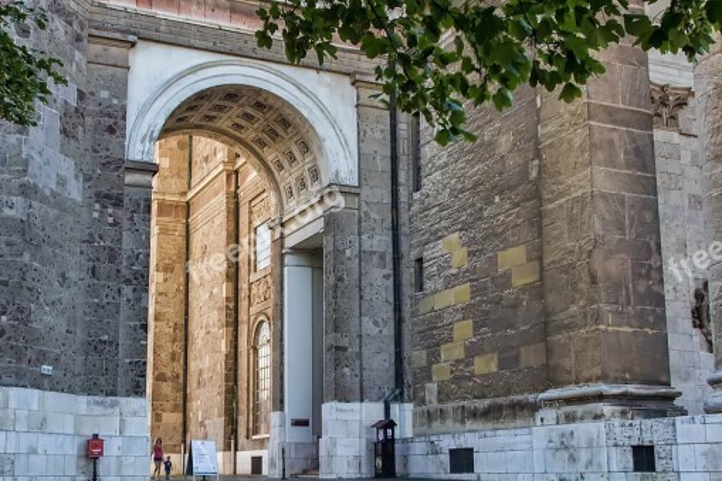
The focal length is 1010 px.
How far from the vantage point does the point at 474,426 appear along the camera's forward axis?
65.5ft

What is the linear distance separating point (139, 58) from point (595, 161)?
10.2 metres

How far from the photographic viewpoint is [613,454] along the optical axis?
15.3m

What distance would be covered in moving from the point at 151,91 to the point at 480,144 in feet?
23.2

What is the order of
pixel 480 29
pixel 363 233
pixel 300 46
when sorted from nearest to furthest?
pixel 480 29, pixel 300 46, pixel 363 233

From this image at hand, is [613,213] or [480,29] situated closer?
[480,29]

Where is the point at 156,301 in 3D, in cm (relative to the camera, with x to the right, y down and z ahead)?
(-705, 210, 3461)

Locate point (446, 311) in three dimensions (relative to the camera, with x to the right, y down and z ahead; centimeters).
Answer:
(181, 152, 2172)

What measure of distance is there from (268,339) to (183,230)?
8.48 meters

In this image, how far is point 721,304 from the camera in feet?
46.9

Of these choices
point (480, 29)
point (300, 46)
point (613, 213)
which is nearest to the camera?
point (480, 29)

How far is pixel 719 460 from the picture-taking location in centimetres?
1348

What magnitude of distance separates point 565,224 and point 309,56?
8.97 meters

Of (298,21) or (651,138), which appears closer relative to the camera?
(298,21)

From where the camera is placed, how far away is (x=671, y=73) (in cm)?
2139

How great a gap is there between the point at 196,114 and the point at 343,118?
12.1 ft

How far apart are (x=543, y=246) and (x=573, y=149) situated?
6.01ft

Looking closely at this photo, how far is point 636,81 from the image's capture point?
17856 millimetres

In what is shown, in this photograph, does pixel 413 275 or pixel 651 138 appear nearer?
pixel 651 138

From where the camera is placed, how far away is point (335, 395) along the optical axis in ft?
74.0

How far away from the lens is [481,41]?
18.5ft

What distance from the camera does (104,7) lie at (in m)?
21.3

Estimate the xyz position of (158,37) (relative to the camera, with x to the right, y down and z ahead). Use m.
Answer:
(-4.39, -4.39, 21.90)
